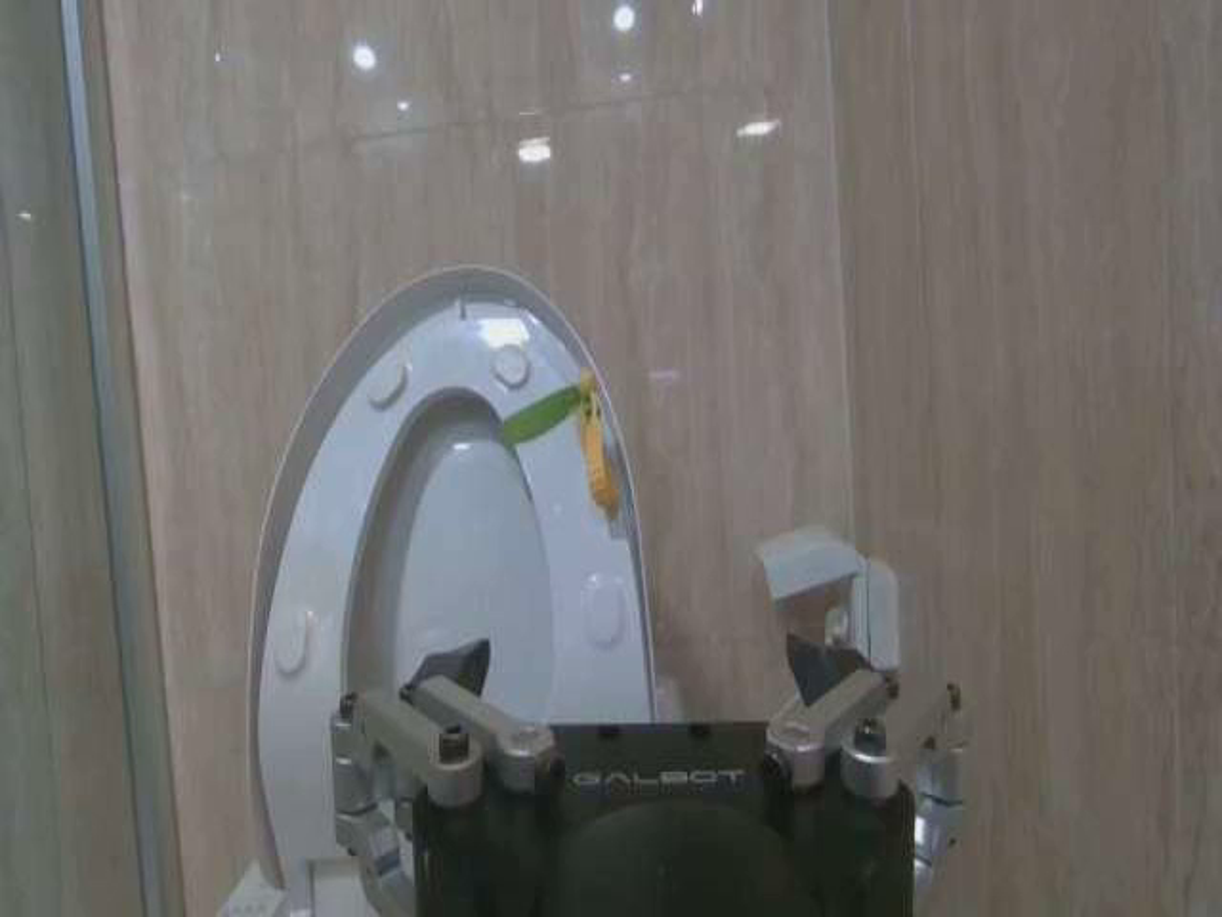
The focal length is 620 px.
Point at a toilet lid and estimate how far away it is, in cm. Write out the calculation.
Position in the image: (422, 535)
Endpoints: (256, 586), (638, 552)
Span in pixels = sqrt((638 - 256)^2 + (586 - 552)^2) = 384 px
Actual span: about 38.2 cm
Depth = focal length * actual span / span in pixels = 620 * 38.2 / 384 = 61.7 cm
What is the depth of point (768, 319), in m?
0.890
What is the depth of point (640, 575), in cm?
56.6
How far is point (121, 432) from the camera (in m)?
0.924
